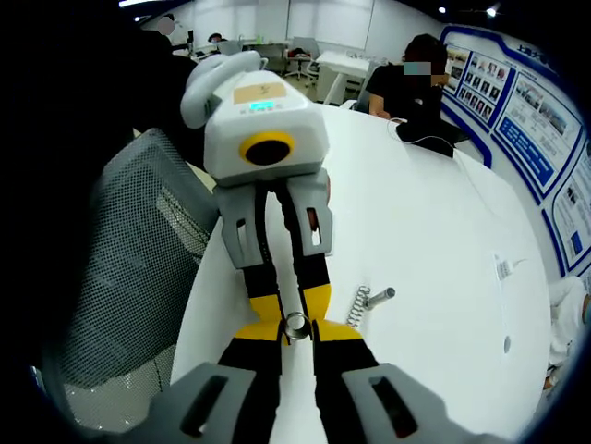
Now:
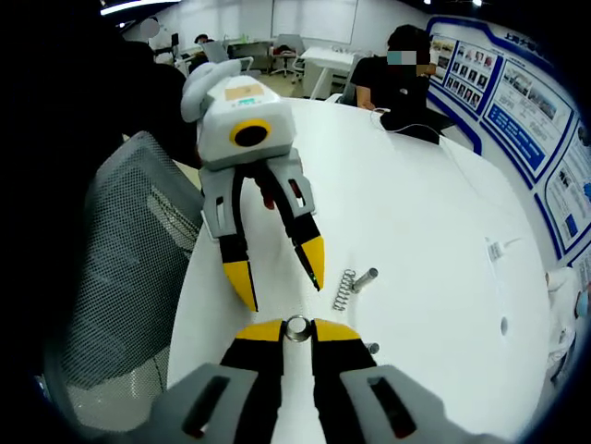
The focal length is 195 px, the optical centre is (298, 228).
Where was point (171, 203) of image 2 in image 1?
[181, 206]
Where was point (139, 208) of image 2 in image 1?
[148, 210]
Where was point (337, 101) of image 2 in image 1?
[351, 107]
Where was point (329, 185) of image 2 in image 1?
[345, 196]
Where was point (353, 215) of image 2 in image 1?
[369, 228]
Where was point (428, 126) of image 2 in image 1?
[442, 138]
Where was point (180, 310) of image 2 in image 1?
[187, 318]
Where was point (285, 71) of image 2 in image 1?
[299, 74]
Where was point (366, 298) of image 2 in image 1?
[379, 315]
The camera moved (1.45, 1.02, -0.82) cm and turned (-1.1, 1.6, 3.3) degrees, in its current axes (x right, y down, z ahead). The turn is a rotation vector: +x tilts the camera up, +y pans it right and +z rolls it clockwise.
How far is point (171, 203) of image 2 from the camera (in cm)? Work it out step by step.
Match in image 1: (181, 206)
Lens distortion: too large to triangulate
Depth by eye ~ 23.7 cm
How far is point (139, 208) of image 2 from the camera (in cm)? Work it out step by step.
Match in image 1: (148, 210)
Lens distortion: too large to triangulate
Depth by eye ~ 18.7 cm
